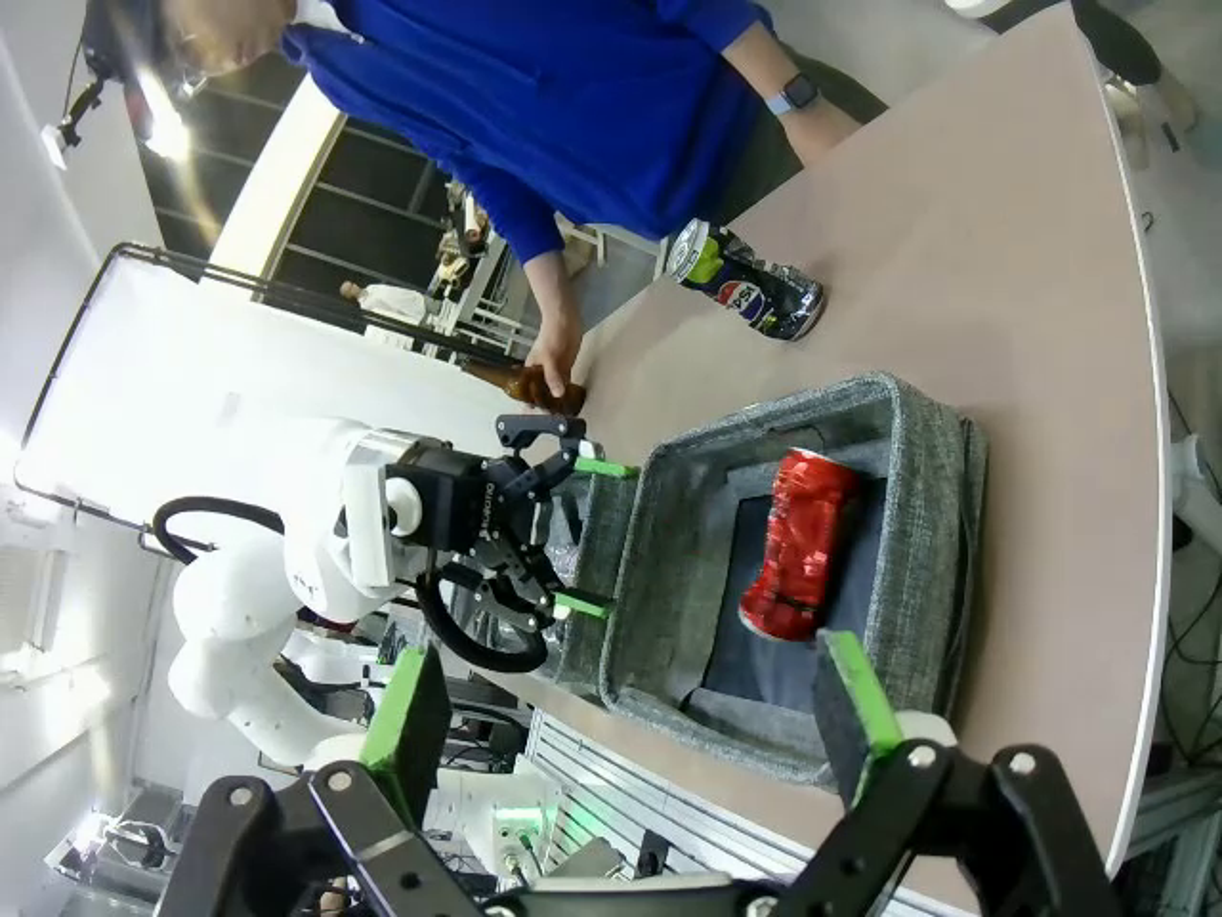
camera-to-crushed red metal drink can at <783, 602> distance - 44.1 centimetres
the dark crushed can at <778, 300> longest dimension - 13.3 centimetres
